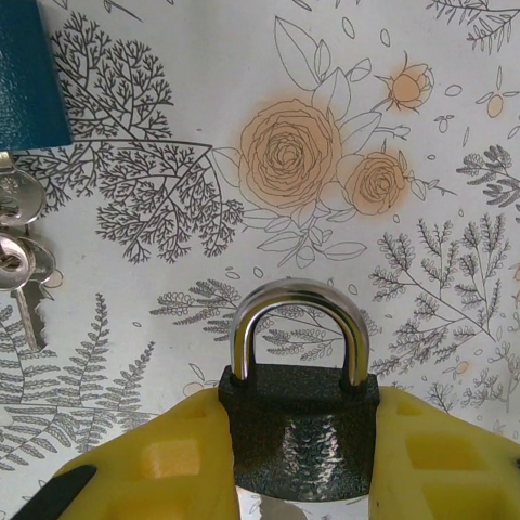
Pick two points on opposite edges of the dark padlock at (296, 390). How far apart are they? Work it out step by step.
Actual size ~ 3.2 cm
Edge pixels: (219, 390), (378, 390)
Size in the image = 378 - 219 = 159 px
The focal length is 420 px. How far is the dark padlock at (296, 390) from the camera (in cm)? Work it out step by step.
Distance from the camera = focal length * actual size / size in the image = 420 * 3.2 / 159 = 8.5 cm
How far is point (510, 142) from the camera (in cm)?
19.6
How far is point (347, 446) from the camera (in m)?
0.083
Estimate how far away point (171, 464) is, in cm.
7.0
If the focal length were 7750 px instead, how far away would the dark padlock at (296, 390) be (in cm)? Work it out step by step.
Distance from the camera = focal length * actual size / size in the image = 7750 * 3.2 / 159 = 156.0 cm
